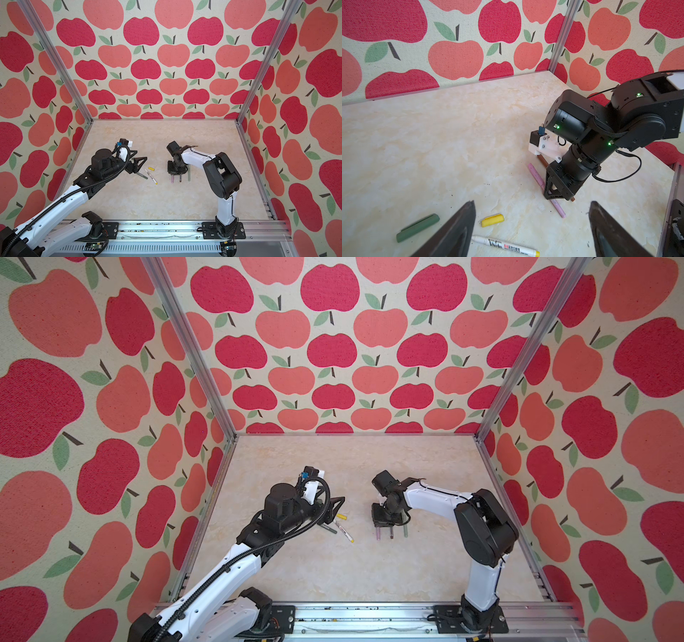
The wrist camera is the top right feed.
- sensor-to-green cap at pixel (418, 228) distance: 24.2 centimeters
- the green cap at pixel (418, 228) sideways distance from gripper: Left: 18.9 centimeters
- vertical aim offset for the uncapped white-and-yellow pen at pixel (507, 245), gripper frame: Down: 21.1 centimeters
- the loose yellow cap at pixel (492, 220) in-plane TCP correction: Left: 7.4 centimeters, down: 19.0 centimeters
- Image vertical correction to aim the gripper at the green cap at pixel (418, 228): Down
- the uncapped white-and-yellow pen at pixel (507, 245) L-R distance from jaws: Left: 4.2 centimeters
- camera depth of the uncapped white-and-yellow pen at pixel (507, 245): 26.1 centimeters
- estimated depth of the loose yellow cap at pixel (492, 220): 27.8 centimeters
